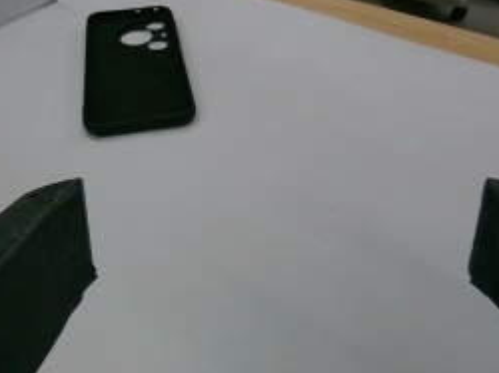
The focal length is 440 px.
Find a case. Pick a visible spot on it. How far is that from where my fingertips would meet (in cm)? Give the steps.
Where the fingertips would meet: at (275, 194), depth ≈ 11.2 cm
Case: at (136, 70), depth ≈ 34.9 cm
Forward = object depth − fingertip depth = 34.9 − 11.2 = 23.7 cm
Right of the fingertips ≈ -9.2 cm
Down from the fingertips ≈ -8.6 cm
Total distance = √(forward² + right² + down²) = √(23.7² + (-9.2)² + (-8.6)²) = 26.8 cm
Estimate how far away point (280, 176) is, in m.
0.272
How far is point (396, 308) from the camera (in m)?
0.209
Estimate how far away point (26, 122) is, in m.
0.306
